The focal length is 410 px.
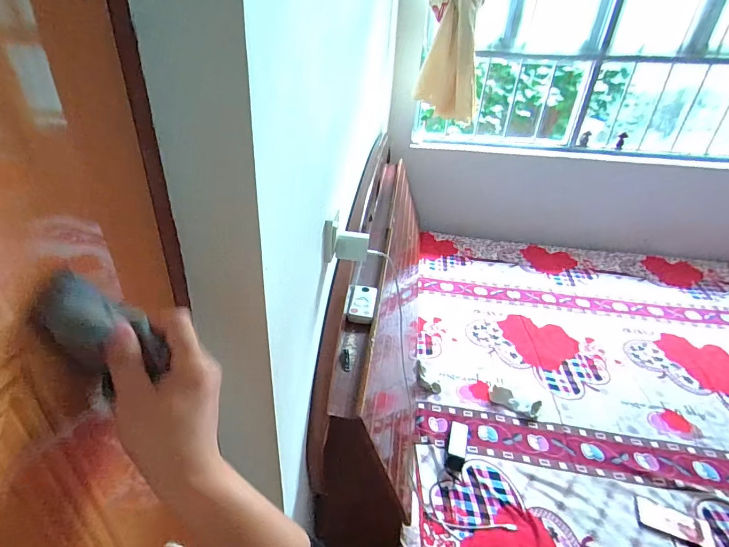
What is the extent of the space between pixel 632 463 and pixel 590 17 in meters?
1.874

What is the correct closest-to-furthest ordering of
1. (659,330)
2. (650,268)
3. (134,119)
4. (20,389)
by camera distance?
(20,389)
(134,119)
(659,330)
(650,268)

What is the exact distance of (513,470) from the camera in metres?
1.174

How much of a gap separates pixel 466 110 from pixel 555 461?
1.480 m

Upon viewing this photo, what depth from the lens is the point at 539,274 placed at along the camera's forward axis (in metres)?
2.062

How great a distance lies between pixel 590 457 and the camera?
1241 mm

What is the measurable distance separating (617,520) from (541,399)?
364mm

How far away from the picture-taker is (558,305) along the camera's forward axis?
6.021 ft

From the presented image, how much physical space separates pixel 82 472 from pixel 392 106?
2.127 meters

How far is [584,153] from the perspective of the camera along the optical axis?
2.396 metres

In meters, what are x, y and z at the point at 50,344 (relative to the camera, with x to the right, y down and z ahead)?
(-0.211, 0.047, 0.258)

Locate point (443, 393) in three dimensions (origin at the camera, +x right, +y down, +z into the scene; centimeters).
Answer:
(24.8, 39.0, 136.6)

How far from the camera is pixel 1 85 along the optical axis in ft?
0.700

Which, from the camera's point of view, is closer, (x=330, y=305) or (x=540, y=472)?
(x=330, y=305)

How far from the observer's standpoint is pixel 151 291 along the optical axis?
0.360 metres

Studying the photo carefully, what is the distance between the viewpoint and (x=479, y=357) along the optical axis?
1.558 m

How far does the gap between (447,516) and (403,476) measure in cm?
14.6

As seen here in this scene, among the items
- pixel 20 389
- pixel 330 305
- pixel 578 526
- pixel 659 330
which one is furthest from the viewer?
pixel 659 330

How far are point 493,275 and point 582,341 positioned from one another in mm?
511

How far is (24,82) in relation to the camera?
0.742ft

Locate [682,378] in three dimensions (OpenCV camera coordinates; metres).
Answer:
(1.084, 0.362, 1.523)

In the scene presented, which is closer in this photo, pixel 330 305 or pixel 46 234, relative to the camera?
pixel 46 234
